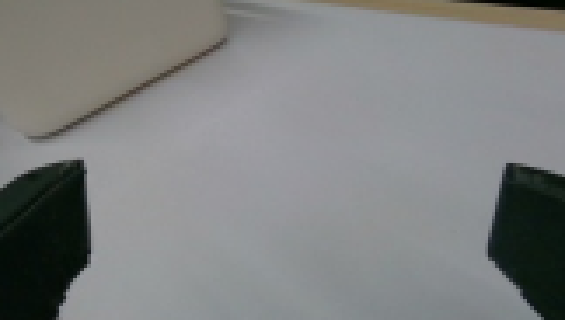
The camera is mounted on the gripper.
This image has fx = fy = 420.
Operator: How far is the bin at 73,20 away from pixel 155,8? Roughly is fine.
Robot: 0.08 m
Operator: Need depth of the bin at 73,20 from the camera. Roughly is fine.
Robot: 0.32 m
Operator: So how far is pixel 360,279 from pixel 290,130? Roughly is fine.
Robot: 0.13 m
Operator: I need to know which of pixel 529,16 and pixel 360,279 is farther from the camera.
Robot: Pixel 529,16
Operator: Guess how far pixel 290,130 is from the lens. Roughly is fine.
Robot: 0.31 m
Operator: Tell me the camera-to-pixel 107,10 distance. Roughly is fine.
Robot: 0.33 m
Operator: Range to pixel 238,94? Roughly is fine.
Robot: 0.36 m
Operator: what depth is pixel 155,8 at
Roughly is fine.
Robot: 0.37 m
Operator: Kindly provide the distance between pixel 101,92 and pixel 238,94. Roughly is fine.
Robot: 0.13 m
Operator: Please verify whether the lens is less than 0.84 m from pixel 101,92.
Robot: Yes
